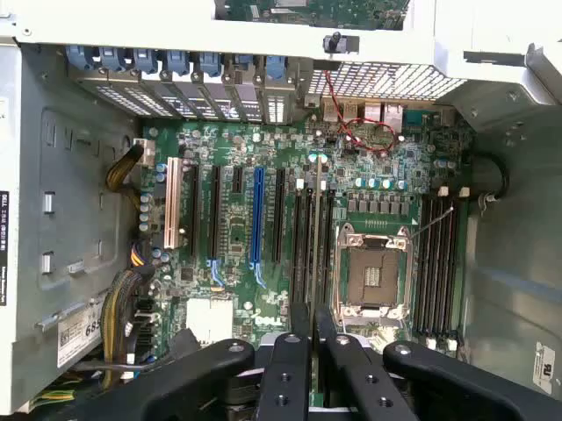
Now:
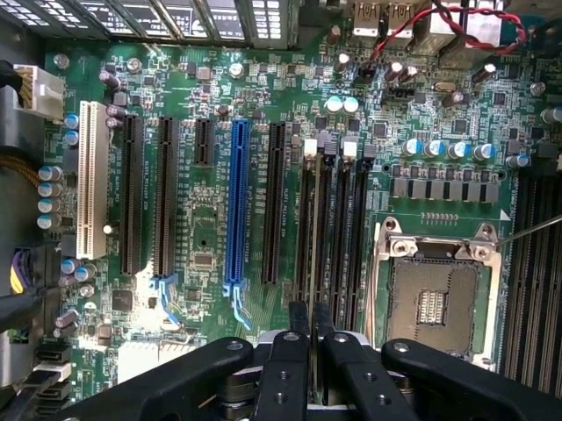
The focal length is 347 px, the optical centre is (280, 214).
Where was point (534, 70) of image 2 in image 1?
[429, 137]
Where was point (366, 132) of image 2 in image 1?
[332, 173]
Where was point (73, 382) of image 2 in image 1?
[156, 325]
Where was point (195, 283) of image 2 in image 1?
[231, 263]
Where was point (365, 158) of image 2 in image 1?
[331, 189]
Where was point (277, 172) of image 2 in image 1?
[280, 197]
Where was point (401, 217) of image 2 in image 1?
[354, 223]
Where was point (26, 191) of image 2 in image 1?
[132, 208]
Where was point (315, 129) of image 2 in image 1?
[303, 171]
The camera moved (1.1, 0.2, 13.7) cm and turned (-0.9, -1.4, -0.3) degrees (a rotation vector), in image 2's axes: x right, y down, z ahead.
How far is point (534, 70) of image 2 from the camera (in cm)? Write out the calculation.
Same point in image 1: (429, 137)
Lens distortion: small
Corrected for the turn = (429, 137) rotated by (0.9, 1.4, 0.3) degrees = (440, 131)
Disparity in x = 440 - 534 = -94 px
Pixels from centre = 440 - 280 = 160 px
Depth = (focal length * move right - pixels from centre * move ahead) / disparity = (347 * 1.1 - 160 * 13.7) / (-94) = (381.7 - 2192) / (-94) = -1810.3 / (-94) = 19.3 cm
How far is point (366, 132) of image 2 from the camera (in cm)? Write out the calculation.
Same point in image 1: (332, 173)
Lens distortion: small
Corrected for the turn = (332, 173) rotated by (0.9, 1.4, 0.3) degrees = (341, 168)
Disparity in y = 168 - 132 = 36 px
Pixels from centre = 168 - 214 = -46 px
Depth = (focal length * move down - pixels from centre * move ahead) / disparity = (347 * 0.2 - (-46) * 13.7) / 36 = (69.4 - (-630.2)) / 36 = 699.6 / 36 = 19.4 cm
